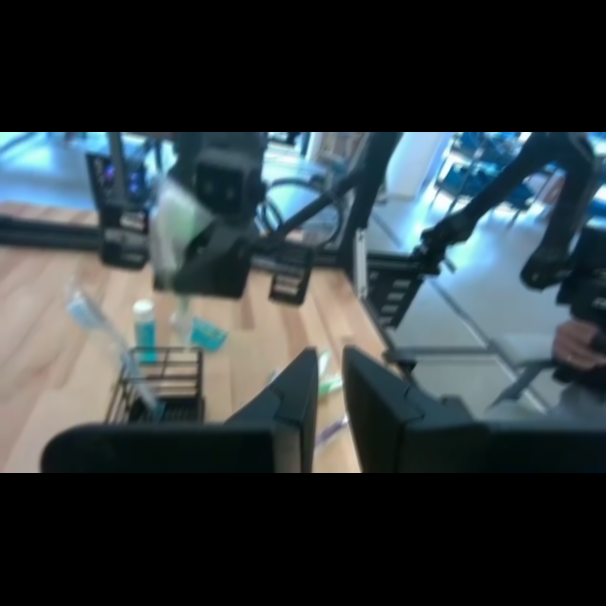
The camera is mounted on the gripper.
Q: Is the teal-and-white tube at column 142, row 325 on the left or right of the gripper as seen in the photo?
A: left
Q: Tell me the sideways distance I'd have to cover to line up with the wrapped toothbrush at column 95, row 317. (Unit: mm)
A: left by 171
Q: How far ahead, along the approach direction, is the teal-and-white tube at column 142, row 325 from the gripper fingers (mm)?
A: 251
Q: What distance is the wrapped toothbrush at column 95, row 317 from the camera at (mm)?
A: 232
